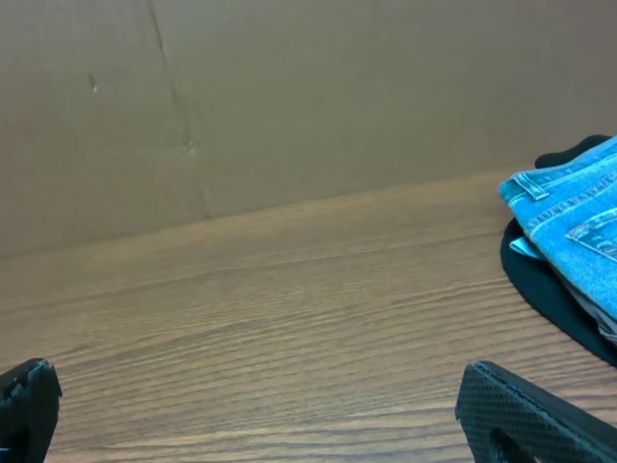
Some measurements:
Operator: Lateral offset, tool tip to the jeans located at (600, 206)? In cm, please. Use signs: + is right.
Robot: 29.1
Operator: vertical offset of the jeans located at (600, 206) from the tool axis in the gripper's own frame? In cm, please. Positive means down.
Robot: 6.6
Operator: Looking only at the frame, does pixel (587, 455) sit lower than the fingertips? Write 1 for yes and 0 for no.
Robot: 1
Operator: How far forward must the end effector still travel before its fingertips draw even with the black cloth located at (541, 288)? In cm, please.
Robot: 23.4
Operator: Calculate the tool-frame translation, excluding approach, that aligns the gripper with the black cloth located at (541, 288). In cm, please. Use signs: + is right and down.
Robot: 23.6, 12.5
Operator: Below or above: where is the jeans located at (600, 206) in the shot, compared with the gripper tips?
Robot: above
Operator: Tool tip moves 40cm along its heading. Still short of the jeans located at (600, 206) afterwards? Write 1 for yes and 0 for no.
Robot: 0
